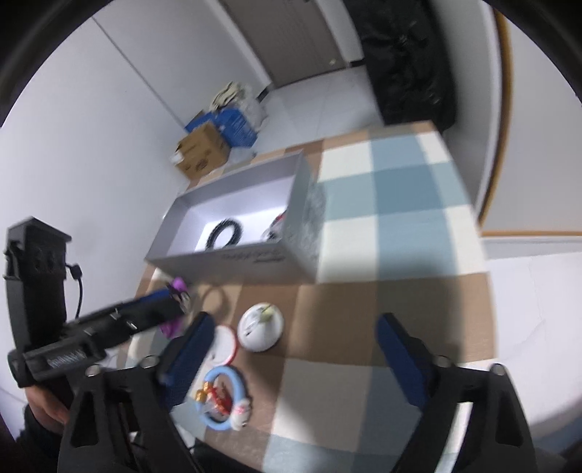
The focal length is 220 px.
* **more remote of point column 312, row 362 and point column 402, row 127:** point column 402, row 127
* **3D distance between point column 343, row 323 and point column 242, row 210:** 18 centimetres
* **point column 234, row 170 z distance from camera:** 36 centimetres
* **estimated depth of point column 343, row 323:** 15 centimetres
* **nearer the camera, point column 273, row 307 or point column 242, row 210:** point column 273, row 307
* **point column 451, row 234 distance from lens:** 15 centimetres
